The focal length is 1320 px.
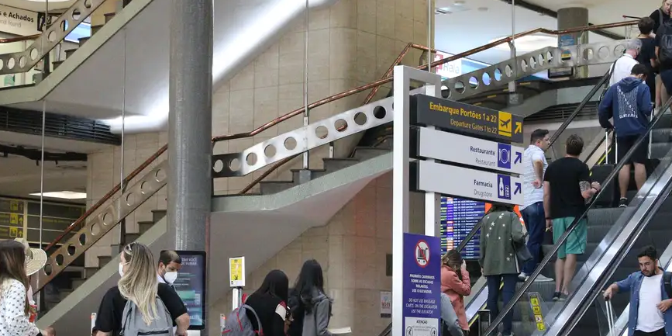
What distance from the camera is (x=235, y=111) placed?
70.5 ft

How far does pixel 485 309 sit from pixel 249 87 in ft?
30.9

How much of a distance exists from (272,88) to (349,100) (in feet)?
5.10

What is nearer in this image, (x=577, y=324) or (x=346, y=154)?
(x=577, y=324)

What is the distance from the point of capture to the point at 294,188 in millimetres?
18175

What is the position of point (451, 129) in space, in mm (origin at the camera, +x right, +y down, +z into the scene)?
(883, -290, 10045)

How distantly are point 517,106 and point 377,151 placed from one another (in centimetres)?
327

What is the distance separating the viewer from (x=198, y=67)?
17.8 metres

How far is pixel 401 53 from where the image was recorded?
68.6 ft

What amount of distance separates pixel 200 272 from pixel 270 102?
701 cm

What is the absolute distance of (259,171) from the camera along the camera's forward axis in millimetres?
20900

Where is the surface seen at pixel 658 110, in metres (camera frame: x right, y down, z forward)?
(3.44, -0.61, 13.95)

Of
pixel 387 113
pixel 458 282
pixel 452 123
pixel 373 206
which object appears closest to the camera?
pixel 452 123

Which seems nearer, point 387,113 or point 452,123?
point 452,123

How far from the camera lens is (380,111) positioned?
57.6 feet

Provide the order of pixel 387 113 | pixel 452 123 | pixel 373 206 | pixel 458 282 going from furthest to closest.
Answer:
pixel 373 206, pixel 387 113, pixel 458 282, pixel 452 123

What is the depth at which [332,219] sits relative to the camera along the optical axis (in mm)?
20042

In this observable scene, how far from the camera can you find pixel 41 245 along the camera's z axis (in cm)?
2379

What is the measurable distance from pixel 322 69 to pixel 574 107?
12.9 ft

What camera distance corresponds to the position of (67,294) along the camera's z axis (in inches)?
785

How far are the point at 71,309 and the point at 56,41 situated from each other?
13.4ft

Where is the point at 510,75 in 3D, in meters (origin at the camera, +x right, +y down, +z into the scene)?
(2.64, -1.39, 19.87)
